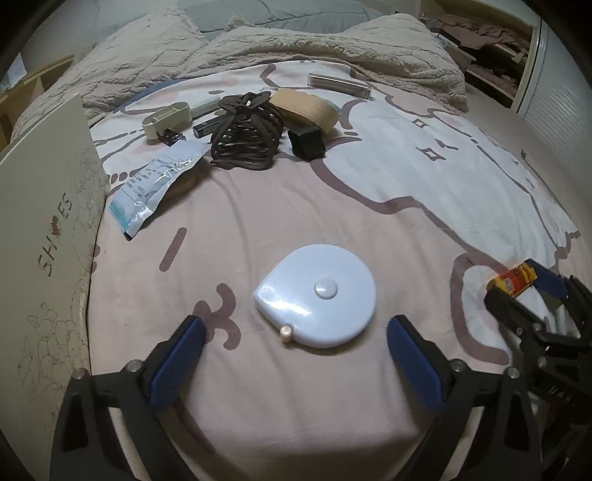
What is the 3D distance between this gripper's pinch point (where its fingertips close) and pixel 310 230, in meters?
0.05

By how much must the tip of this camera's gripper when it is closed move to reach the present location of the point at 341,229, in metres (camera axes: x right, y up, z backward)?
(0.029, 0.050, -0.006)

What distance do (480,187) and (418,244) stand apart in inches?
5.68

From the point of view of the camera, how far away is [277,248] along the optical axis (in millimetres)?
128

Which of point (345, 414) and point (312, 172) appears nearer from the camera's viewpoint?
point (345, 414)

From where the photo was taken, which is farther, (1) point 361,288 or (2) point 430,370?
(1) point 361,288

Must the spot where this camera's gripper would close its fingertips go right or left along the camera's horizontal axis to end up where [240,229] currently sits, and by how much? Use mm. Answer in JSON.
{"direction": "left", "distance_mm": 33}

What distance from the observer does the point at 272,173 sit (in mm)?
167

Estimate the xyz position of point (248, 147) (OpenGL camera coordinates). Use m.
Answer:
(-0.037, 0.086, -0.167)

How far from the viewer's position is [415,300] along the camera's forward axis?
4.32 inches

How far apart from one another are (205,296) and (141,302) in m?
0.04

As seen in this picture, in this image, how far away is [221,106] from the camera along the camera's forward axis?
152mm

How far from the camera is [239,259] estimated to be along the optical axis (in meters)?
0.12

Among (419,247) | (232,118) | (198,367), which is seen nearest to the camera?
(198,367)

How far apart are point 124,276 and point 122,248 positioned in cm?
2.5

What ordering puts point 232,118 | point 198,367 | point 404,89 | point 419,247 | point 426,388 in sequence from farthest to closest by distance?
point 404,89 > point 232,118 > point 419,247 > point 198,367 > point 426,388

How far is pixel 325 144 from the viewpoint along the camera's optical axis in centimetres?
19.1

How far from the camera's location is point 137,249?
12.8cm

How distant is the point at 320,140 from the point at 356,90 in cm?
20.9

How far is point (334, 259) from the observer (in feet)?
0.37

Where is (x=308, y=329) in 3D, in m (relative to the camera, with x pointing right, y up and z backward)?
(0.006, -0.032, -0.093)

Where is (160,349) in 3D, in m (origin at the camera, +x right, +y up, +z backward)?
(-0.054, -0.039, -0.074)

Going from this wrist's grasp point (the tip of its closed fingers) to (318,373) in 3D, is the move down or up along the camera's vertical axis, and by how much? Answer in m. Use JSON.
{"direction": "down", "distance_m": 0.018}

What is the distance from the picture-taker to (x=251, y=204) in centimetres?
14.9

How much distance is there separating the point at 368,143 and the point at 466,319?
17.6 cm

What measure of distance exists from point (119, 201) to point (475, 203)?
0.31 metres

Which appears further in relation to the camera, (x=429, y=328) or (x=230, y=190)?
(x=230, y=190)
